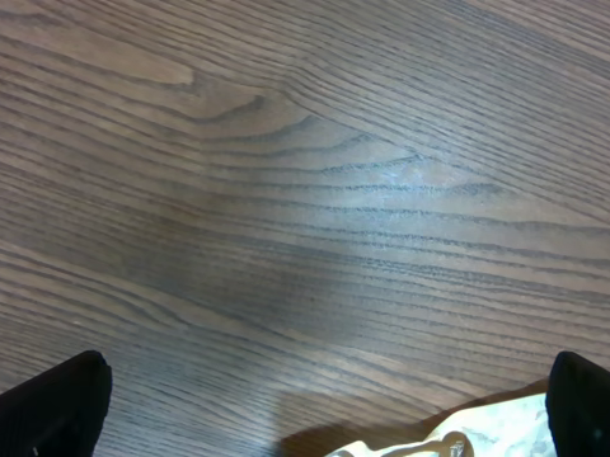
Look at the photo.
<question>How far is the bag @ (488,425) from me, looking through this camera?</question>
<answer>Approximately 25.3 cm.</answer>
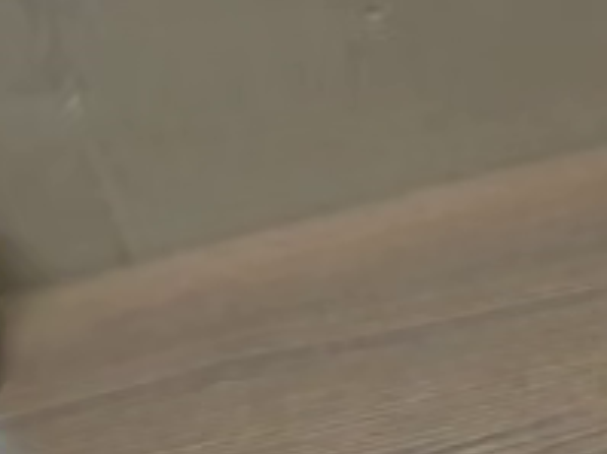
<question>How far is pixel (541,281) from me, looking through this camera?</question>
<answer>Approximately 49.3 cm.</answer>
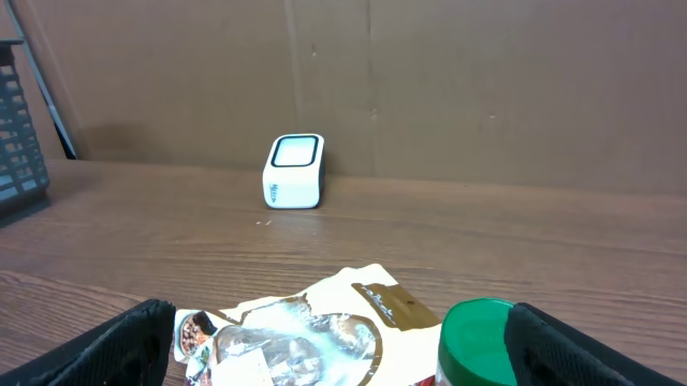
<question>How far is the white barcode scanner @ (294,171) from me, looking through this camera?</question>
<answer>Approximately 54.6 cm.</answer>
